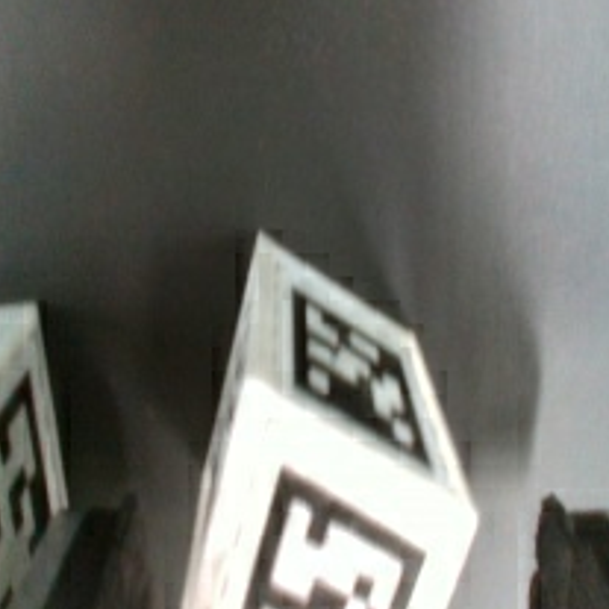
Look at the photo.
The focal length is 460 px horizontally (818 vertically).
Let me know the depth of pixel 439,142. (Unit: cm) 7.8
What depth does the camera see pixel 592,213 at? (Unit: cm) 8.1
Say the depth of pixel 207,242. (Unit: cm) 8.0
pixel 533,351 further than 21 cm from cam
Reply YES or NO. NO
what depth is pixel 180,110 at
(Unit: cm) 7.5
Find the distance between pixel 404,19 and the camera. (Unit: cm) 7.3
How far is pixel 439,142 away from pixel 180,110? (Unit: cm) 4.3
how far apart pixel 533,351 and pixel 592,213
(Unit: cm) 1.7
